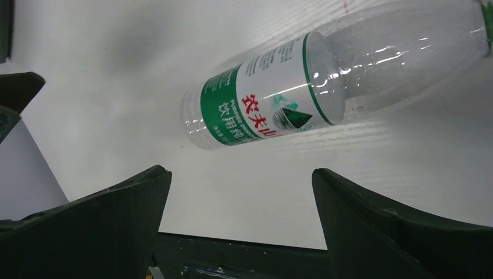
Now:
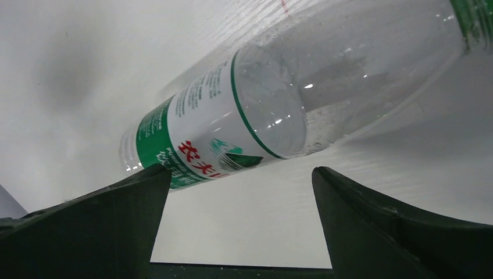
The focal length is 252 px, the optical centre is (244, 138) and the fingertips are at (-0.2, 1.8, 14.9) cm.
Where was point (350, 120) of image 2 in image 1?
[382, 99]
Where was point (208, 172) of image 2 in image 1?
[260, 126]
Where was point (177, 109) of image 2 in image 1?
[247, 70]
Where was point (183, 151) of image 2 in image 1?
[245, 104]
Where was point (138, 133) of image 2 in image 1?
[204, 88]
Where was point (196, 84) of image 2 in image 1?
[267, 53]
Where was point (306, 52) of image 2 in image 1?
[360, 41]
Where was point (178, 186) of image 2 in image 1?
[228, 137]
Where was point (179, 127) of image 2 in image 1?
[247, 83]
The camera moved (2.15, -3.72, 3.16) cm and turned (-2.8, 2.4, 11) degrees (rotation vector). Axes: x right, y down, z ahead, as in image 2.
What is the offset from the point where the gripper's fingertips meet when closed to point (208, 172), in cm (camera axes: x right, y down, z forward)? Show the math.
Match in image 1: (260, 126)
Lens distortion: small
With the camera's turn undone = (260, 126) rotated by (2.8, -2.4, -11) degrees = (246, 112)
Shift in y = 112 − 172 = -60 px
Pixels from centre = 112 − 138 = -26 px
Depth = (focal length × move down − pixels from centre × move ahead) ÷ shift = (252 × (-3.72) − (-26) × 3.16) ÷ (-60) = (-937.44 − (-82.16)) ÷ (-60) = -855.28 ÷ (-60) = 14.3 cm
Right of the camera = (x − centre x) × depth ÷ focal length = (208 − 244) × 14.3 ÷ 252 = -2.0 cm
Down from the camera = (y − centre y) × depth ÷ focal length = (172 − 138) × 14.3 ÷ 252 = 1.9 cm
Offset = (right, down, depth) − fingertips = (-2.0, 1.9, 14.3) − (-0.2, 1.8, 14.9) = (-1.8, 0.1, -0.6) cm
Between the fingers? yes
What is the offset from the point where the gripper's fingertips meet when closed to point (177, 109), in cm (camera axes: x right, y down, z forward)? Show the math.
Match in image 1: (247, 70)
Lens distortion: small
With the camera's turn undone = (247, 70) rotated by (2.8, -2.4, -11) degrees = (222, 58)
Shift in y = 58 − 109 = -51 px
Pixels from centre = 58 − 138 = -80 px
Depth = (focal length × move down − pixels from centre × move ahead) ÷ shift = (252 × (-3.72) − (-80) × 3.16) ÷ (-51) = (-937.44 − (-252.8)) ÷ (-51) = -684.64 ÷ (-51) = 13.4 cm
Right of the camera = (x − centre x) × depth ÷ focal length = (177 − 244) × 13.4 ÷ 252 = -3.6 cm
Down from the camera = (y − centre y) × depth ÷ focal length = (109 − 138) × 13.4 ÷ 252 = -1.5 cm
Offset = (right, down, depth) − fingertips = (-3.6, -1.5, 13.4) − (-0.2, 1.8, 14.9) = (-3.4, -3.3, -1.5) cm
Between the fingers? no
